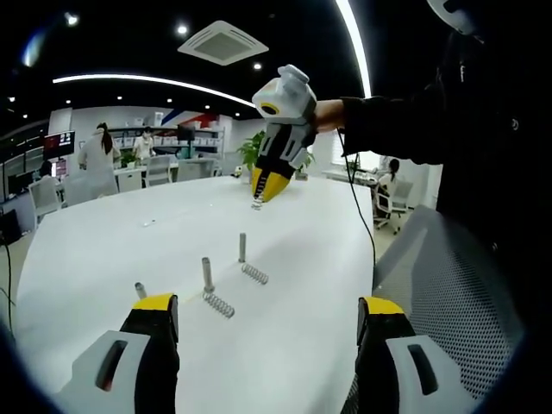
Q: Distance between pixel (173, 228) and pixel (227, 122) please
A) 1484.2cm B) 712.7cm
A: B
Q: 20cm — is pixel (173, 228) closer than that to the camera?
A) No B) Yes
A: A
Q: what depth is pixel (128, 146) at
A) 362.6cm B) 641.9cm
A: A
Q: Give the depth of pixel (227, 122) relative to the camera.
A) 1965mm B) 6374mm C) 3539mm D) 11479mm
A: B
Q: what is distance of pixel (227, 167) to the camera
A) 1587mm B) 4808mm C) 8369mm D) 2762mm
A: D
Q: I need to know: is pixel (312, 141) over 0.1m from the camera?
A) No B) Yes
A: B
